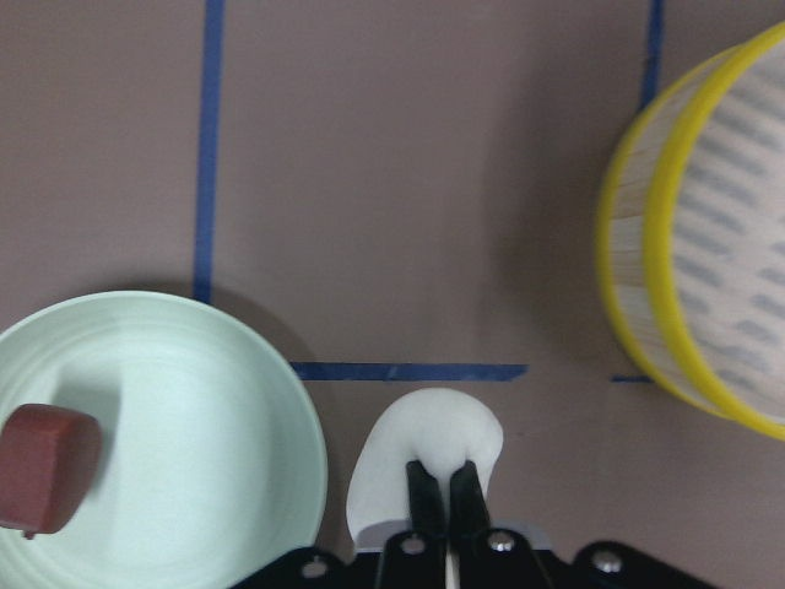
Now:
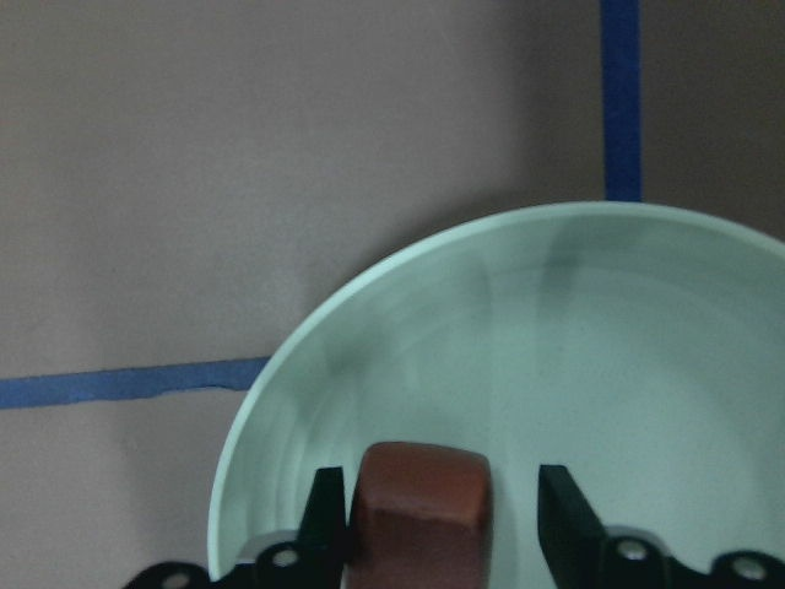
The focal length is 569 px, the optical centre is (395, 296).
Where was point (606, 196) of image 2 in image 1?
[190, 292]
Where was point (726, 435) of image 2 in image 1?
[243, 422]
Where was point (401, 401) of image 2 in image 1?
[67, 388]
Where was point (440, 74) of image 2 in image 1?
[109, 221]
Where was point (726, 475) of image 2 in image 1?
[243, 446]
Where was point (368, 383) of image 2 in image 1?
[48, 375]
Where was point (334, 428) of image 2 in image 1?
[25, 399]
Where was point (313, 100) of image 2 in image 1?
[41, 224]
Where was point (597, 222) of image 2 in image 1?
[158, 302]
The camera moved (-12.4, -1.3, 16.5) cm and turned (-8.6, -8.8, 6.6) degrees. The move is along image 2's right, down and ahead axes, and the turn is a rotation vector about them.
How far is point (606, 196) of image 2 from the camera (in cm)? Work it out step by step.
Match in image 1: (190, 292)
Lens distortion: small
Without the rotation = (190, 292) rotated by (8.6, 8.8, -6.6) degrees = (279, 226)
Parallax in x = 279 - 606 = -327 px
Pixels from centre = 279 - 395 = -116 px
Depth = (focal length * move right - pixels from centre * move ahead) / parallax = (569 * (-12.4) - (-116) * 16.5) / (-327) = (-7055.6 - (-1914)) / (-327) = -5141.6 / (-327) = 15.7 cm
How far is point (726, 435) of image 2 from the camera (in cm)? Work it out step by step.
Match in image 1: (243, 422)
Lens distortion: small
Without the rotation = (243, 422) rotated by (8.6, 8.8, -6.6) degrees = (346, 343)
Parallax in x = 346 - 726 = -380 px
Pixels from centre = 346 - 395 = -49 px
Depth = (focal length * move right - pixels from centre * move ahead) / parallax = (569 * (-12.4) - (-49) * 16.5) / (-380) = (-7055.6 - (-808.5)) / (-380) = -6247.1 / (-380) = 16.4 cm
